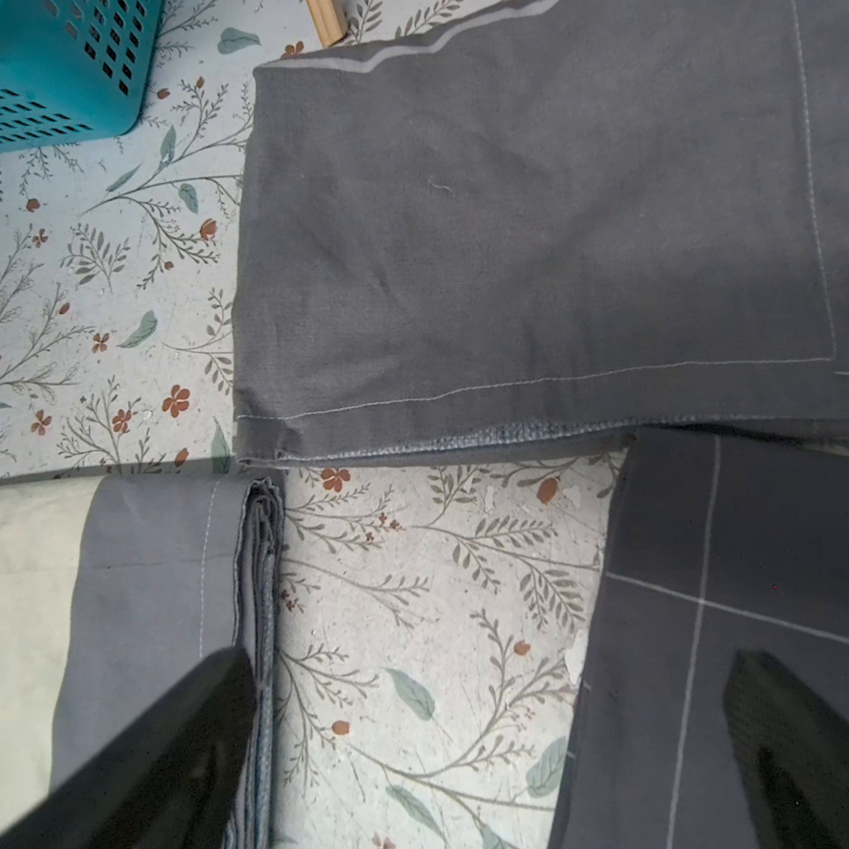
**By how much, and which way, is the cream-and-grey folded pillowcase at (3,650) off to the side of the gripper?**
244mm left

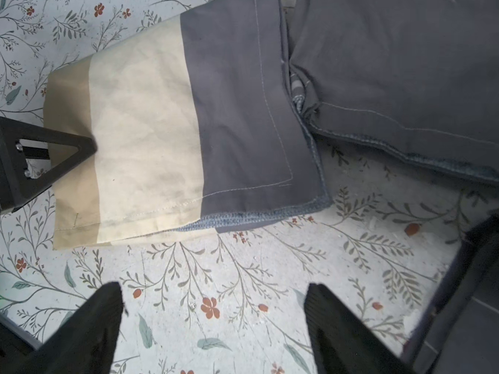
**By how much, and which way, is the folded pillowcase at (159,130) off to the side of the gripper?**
56mm left

